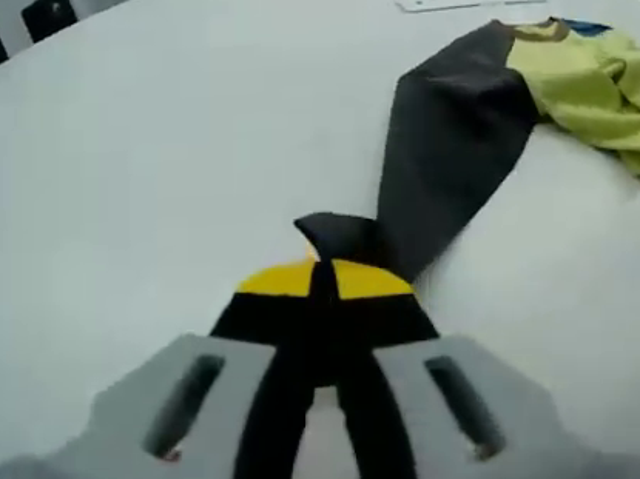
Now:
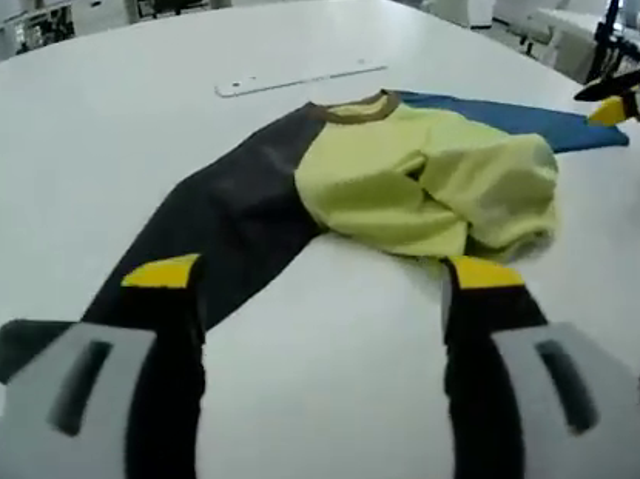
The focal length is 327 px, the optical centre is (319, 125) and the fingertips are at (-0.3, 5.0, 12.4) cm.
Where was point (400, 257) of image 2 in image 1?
[604, 152]
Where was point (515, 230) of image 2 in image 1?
out of view
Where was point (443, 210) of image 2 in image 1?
[638, 112]
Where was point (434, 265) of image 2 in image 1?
[633, 160]
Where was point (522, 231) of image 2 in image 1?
out of view
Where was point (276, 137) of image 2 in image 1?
[476, 47]
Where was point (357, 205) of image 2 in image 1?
[573, 100]
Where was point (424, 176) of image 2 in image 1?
[623, 80]
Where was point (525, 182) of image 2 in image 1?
out of view
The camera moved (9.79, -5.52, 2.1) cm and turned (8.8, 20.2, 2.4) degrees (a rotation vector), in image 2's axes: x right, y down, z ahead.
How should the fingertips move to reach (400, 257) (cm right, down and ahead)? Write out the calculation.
Match in image 1: (604, 152)
Lens distortion: too large to triangulate
Estimated depth ≈ 23.9 cm
Right of the camera ≈ 6.5 cm
Down from the camera ≈ 10.6 cm
Offset = (right, down, depth) - fingertips = (6.5, 10.6, 23.9) - (-0.3, 5.0, 12.4) = (6.8, 5.6, 11.5) cm
Between the fingers? no
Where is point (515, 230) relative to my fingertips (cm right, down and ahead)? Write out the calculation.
Match in image 1: out of view, so can't triangulate
Estimated depth ≈ 22.9 cm
Right of the camera ≈ 16.6 cm
Down from the camera ≈ 8.9 cm
Offset = (right, down, depth) - fingertips = (16.6, 8.9, 22.9) - (-0.3, 5.0, 12.4) = (16.9, 3.9, 10.5) cm
Between the fingers? no
